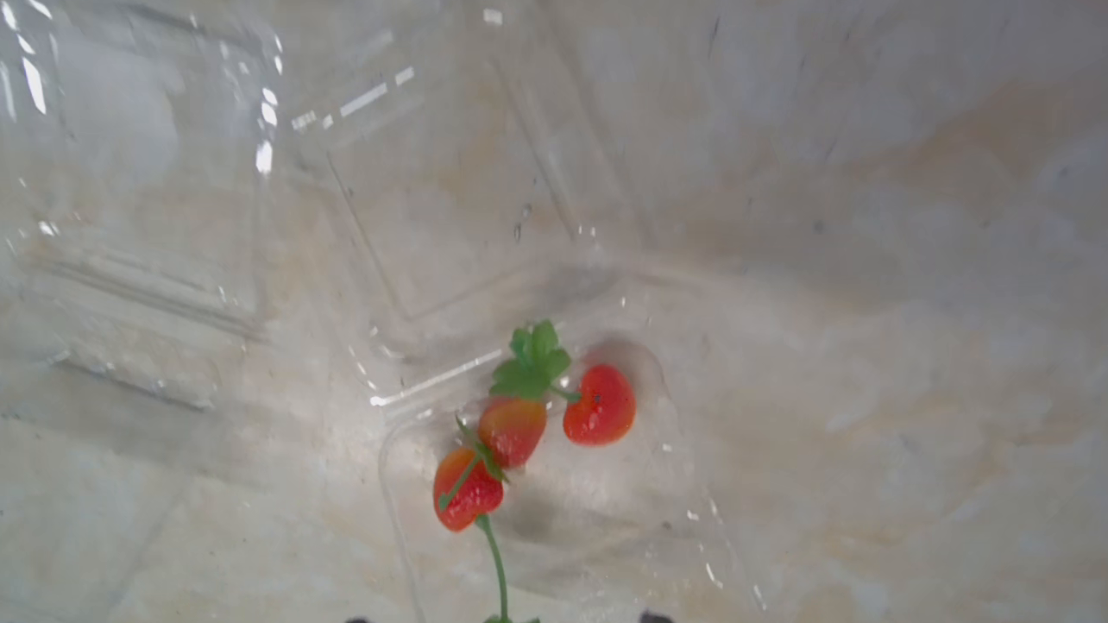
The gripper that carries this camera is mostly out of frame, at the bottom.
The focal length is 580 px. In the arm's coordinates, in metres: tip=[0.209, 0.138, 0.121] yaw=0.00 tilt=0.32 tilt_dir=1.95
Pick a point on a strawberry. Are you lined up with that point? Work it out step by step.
Strawberry: at (599, 417)
Where the gripper would land: (554, 389)
Gap right in the image ≈ 0.015 m
Gap up in the image ≈ -0.004 m
Image right, in the arm's axes = (cos(yaw), sin(yaw)) = (cos(0.00), sin(0.00)) = (1.000, 0.000)
Image up, in the arm's axes = (-sin(yaw), cos(yaw)) = (0.000, 1.000)
Move = gap right · image right + gap up · image up = 0.015 · (1.000, 0.000) + (-0.004) · (0.000, 1.000) = (0.015, -0.004) m
New position = tip + move = (0.209, 0.138) + (0.015, -0.004) = (0.224, 0.134) m
Distance to move = √(0.015² + (-0.004)²) = 0.016 m
Lined up (within 0.02 m)? 0.016 < 0.02, so yes
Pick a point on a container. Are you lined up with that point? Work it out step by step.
Container: at (478, 230)
Where the gripper would land: (554, 389)
Gap right in the image ≈ -0.026 m
Gap up in the image ≈ 0.050 m
Image right, in the arm's axes = (cos(yaw), sin(yaw)) = (cos(0.00), sin(0.00)) = (1.000, 0.000)
Image up, in the arm's axes = (-sin(yaw), cos(yaw)) = (0.000, 1.000)
Move = gap right · image right + gap up · image up = -0.026 · (1.000, 0.000) + 0.050 · (0.000, 1.000) = (-0.026, 0.050) m
New position = tip + move = (0.209, 0.138) + (-0.026, 0.050) = (0.183, 0.188) m
Distance to move = √((-0.026)² + 0.050²) = 0.056 m
Lined up (within 0.02 m)? 0.056 ≥ 0.02, so no
